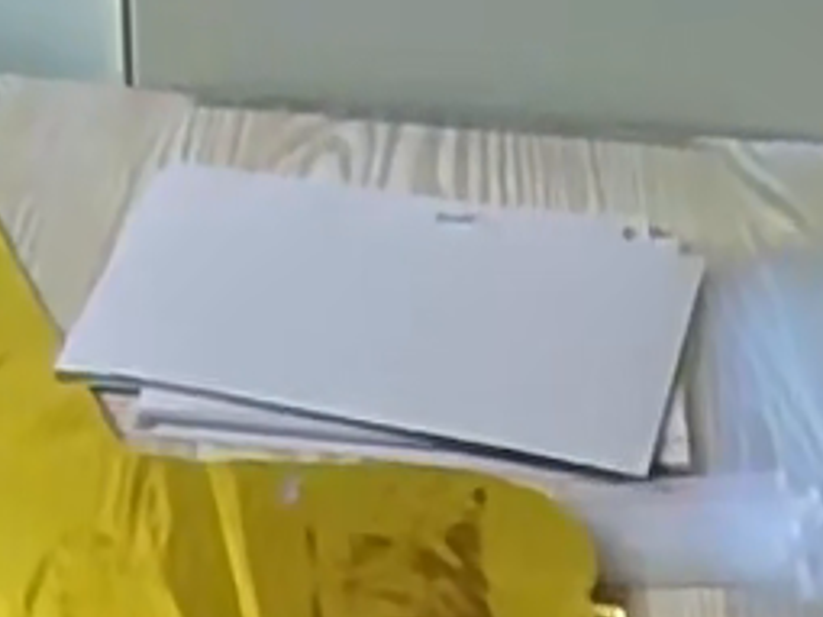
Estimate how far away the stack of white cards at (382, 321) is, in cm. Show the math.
Edges: (107, 260), (681, 363)
Real size: about 22.3 cm
Apparent size = sqrt((681 - 107)^2 + (363 - 260)^2) = 583 px
Focal length: about 1830 px
Distance from the camera = focal length * real size / apparent size = 1830 * 22.3 / 583 = 70.0 cm
